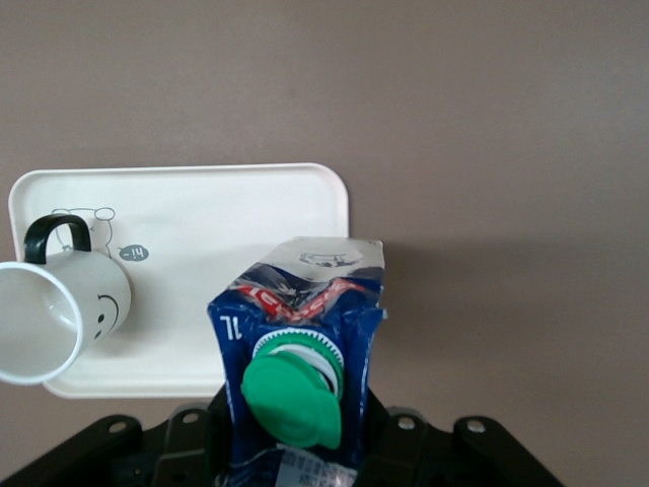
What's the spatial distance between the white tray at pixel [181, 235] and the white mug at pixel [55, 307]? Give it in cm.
13 cm
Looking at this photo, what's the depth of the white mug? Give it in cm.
36 cm
